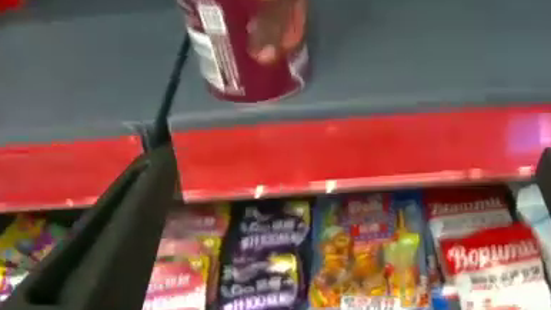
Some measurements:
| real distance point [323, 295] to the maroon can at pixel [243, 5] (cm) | 44.5 |
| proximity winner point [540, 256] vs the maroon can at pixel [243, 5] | maroon can at pixel [243, 5] |
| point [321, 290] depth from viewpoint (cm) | 59.3 |
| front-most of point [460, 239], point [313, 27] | point [313, 27] |
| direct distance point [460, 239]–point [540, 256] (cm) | 10.2 |
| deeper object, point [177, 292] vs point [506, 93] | point [177, 292] |
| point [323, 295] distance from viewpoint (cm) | 58.8 |
